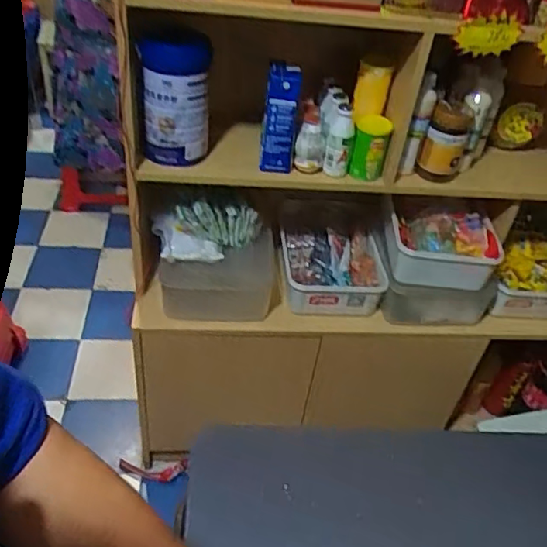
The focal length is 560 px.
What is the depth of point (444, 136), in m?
1.081
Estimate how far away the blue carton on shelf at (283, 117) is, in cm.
107.2
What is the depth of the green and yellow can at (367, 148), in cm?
111.3
